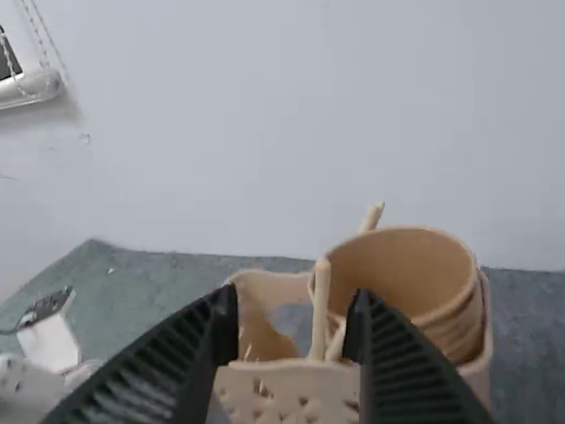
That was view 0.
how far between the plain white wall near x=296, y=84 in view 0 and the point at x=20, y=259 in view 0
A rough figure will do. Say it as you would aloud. twenty-seven inches
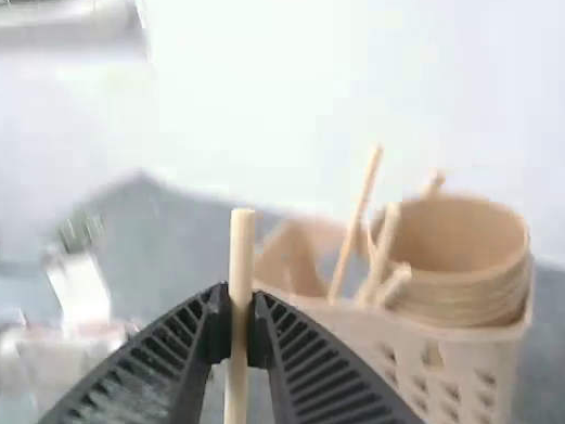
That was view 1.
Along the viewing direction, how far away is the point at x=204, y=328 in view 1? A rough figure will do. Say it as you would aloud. four inches
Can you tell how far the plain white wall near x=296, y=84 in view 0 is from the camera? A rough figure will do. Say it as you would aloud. nineteen inches
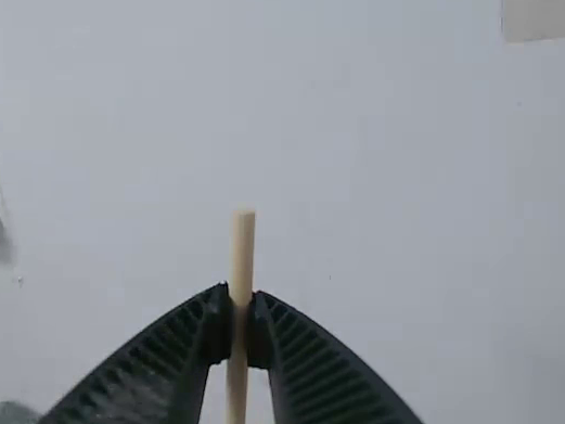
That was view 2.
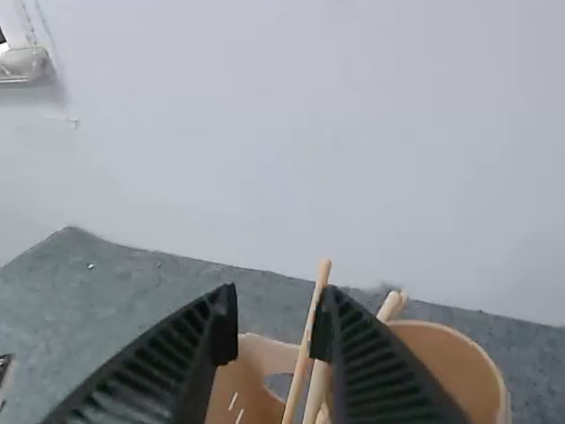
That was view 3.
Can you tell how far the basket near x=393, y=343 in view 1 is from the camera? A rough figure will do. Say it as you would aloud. ten inches
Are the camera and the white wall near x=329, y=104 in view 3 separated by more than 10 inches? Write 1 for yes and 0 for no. 1
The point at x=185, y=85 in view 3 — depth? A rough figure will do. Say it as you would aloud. twenty inches
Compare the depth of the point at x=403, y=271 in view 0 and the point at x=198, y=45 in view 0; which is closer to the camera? the point at x=403, y=271 in view 0
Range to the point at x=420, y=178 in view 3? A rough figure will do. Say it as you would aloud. eighteen inches
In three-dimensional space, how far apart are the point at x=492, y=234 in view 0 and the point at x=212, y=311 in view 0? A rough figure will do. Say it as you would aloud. seventeen inches
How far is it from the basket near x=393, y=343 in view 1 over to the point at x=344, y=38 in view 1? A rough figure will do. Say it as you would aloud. fourteen inches
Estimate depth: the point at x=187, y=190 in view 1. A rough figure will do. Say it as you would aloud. twenty-nine inches
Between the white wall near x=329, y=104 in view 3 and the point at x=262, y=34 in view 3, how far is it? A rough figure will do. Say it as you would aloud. three inches
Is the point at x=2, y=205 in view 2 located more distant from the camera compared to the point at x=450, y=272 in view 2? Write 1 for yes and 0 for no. 1
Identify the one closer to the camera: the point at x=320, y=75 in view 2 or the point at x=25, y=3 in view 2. the point at x=320, y=75 in view 2
